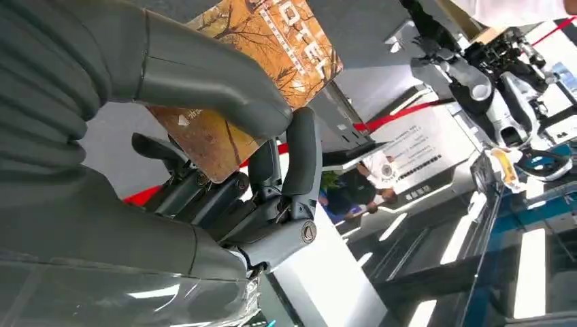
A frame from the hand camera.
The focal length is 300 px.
What's the z-distance of point (101, 167) from the camera, in m? Tell me briefly.
2.24 meters.
What distance is point (328, 116) from the camera at, in m? Tell me briefly.
That's 1.42 meters.
How far from the camera would you say point (480, 115) is, in m? Tell me briefly.
Maybe 1.67 meters.
